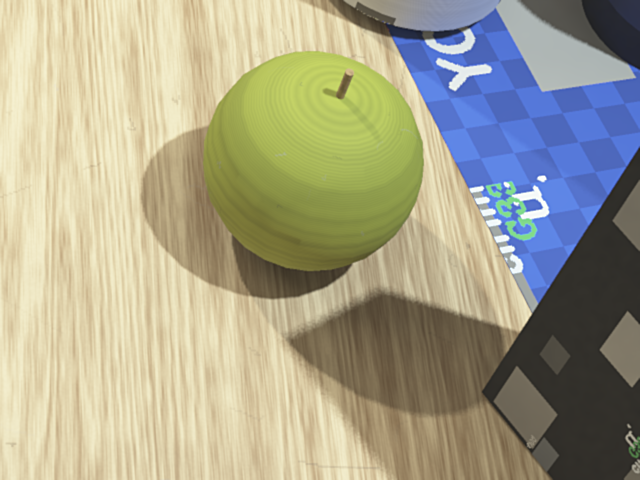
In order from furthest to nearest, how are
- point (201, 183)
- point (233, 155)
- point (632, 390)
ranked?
1. point (201, 183)
2. point (233, 155)
3. point (632, 390)

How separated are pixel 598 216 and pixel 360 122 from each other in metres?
0.077

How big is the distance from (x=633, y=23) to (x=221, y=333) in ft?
0.638

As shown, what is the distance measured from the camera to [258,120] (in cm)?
47.3

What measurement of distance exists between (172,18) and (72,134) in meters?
0.061

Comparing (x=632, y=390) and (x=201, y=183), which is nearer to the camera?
(x=632, y=390)

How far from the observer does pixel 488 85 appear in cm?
57.6

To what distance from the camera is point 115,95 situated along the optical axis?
533mm

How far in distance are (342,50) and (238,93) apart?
0.093 m

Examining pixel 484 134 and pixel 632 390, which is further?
pixel 484 134

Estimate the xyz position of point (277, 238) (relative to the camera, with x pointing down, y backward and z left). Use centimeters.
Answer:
(0.0, -47.9, 1.2)

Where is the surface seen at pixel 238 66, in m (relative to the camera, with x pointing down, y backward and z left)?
(-0.056, -0.553, 0.026)

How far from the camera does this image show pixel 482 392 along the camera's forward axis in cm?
50.1

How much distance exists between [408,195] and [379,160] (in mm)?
17

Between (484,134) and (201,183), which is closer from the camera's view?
(201,183)

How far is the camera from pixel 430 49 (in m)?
0.579

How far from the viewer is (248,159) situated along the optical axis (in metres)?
0.472

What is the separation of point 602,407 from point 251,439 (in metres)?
0.096

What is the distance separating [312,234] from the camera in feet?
1.559

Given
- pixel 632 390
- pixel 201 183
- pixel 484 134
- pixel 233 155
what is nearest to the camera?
pixel 632 390

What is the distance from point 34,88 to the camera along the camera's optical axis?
0.526 metres

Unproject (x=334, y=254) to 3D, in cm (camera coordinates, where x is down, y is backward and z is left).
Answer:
(0.4, -48.3, -0.4)

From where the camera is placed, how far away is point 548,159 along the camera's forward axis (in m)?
0.563
